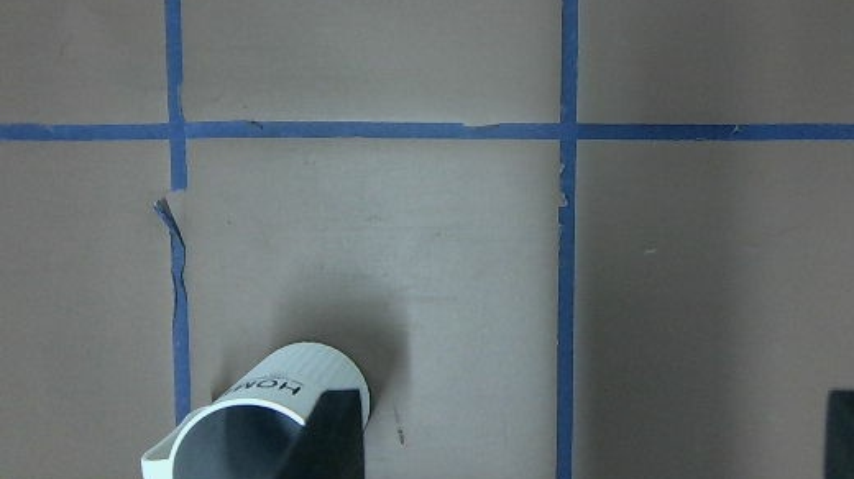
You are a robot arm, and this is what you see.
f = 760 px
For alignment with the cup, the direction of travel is left.
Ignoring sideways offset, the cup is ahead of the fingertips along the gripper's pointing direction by 25 centimetres.
